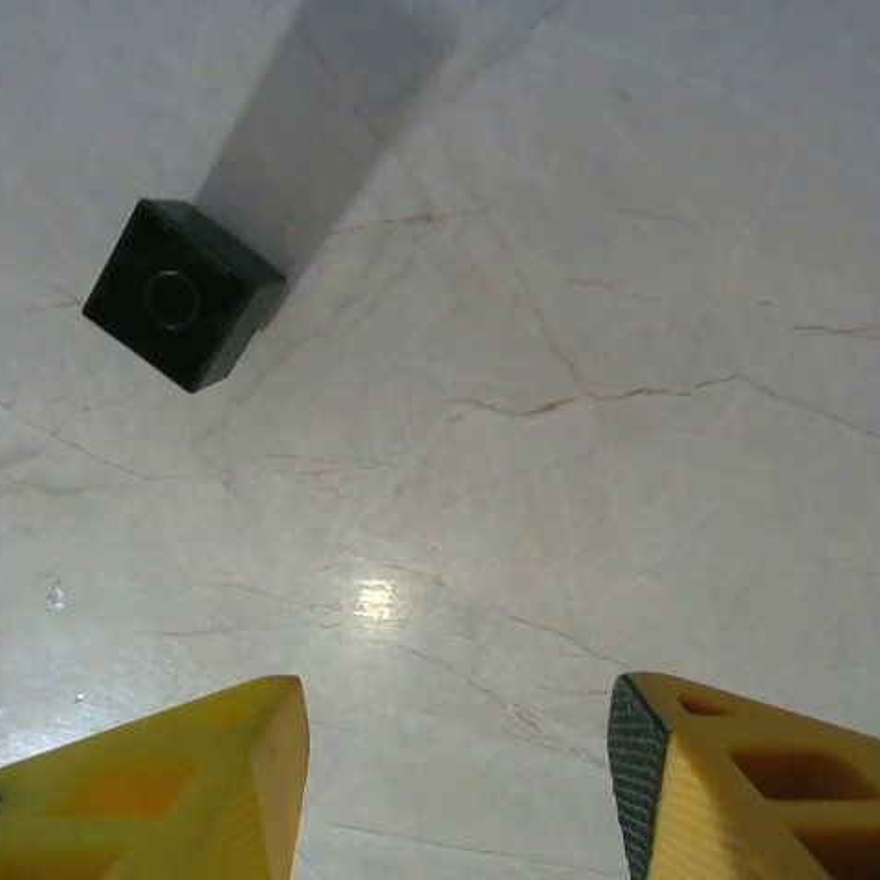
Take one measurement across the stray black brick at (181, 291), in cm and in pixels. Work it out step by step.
Physical span ≈ 3.4 cm
Opposite edges: (137, 352), (226, 231)
Span in the image = √((226 - 137)² + (352 - 231)²) = 150 px
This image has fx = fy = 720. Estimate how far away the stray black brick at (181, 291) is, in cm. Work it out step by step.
Depth = focal length · physical span / span in the image = 720 · 3.4 / 150 = 16.3 cm
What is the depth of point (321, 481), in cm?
19.3
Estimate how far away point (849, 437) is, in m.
0.170
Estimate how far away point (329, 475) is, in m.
0.192
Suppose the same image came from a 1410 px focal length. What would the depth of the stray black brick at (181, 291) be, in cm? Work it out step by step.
Depth = focal length · physical span / span in the image = 1410 · 3.4 / 150 = 32.0 cm
